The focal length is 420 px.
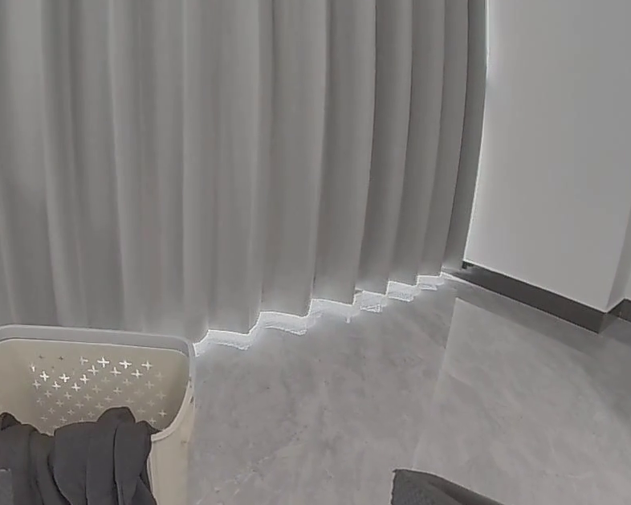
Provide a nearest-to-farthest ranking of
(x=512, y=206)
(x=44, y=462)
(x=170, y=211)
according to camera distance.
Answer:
(x=44, y=462), (x=170, y=211), (x=512, y=206)

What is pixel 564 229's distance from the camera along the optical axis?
168.3 centimetres

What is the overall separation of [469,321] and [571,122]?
0.89 meters

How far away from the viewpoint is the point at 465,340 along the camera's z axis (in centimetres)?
147.8

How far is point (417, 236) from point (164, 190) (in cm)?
111.2

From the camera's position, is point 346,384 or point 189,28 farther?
point 346,384

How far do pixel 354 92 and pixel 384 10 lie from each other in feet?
1.08

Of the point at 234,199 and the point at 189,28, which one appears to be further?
the point at 234,199

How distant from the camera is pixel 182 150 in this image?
105.1cm

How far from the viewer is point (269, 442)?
898mm

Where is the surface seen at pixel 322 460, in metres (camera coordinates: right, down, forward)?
(0.031, 0.452, 0.867)

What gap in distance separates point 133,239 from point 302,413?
62.7cm

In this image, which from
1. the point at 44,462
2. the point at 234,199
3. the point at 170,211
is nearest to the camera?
the point at 44,462

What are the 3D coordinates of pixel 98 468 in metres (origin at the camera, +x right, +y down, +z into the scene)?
(-0.222, 0.236, 0.372)

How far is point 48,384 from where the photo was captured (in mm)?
624

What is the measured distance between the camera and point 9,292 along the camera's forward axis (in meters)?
0.88

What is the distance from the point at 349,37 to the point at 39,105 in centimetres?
98.5

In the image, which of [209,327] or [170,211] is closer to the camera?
[170,211]

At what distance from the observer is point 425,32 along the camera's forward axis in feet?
4.99

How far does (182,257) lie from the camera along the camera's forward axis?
44.97 inches

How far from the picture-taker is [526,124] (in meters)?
1.75

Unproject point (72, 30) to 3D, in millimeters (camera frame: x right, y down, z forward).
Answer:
(-551, -550, 815)

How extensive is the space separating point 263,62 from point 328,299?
2.858ft
